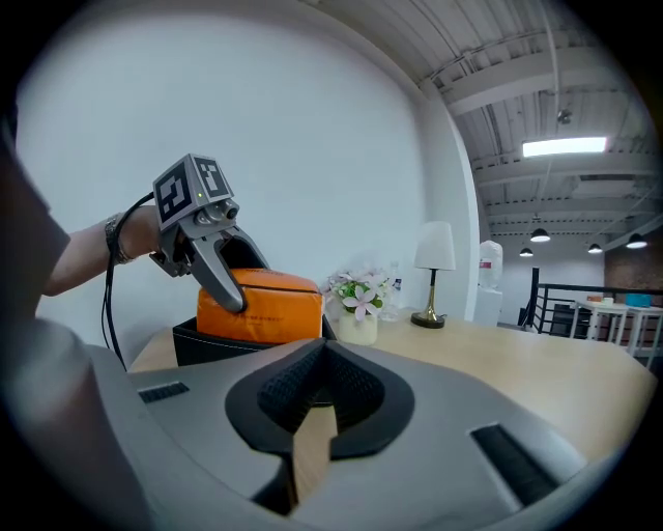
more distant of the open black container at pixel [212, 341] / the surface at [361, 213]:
surface at [361, 213]
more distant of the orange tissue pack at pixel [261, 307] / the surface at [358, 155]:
surface at [358, 155]
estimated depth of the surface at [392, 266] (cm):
57
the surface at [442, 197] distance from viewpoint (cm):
89
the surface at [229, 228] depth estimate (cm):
20
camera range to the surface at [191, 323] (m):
0.16
